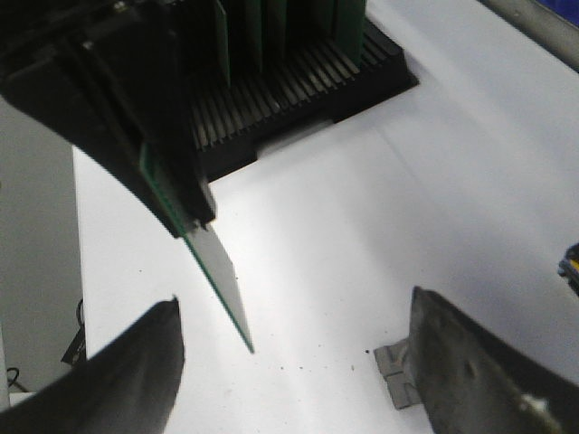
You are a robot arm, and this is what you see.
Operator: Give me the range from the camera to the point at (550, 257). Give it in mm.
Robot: 311 mm
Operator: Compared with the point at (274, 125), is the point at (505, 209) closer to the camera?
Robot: Yep
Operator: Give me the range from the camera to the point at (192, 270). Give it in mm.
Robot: 388 mm
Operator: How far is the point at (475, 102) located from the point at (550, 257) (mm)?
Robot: 160 mm
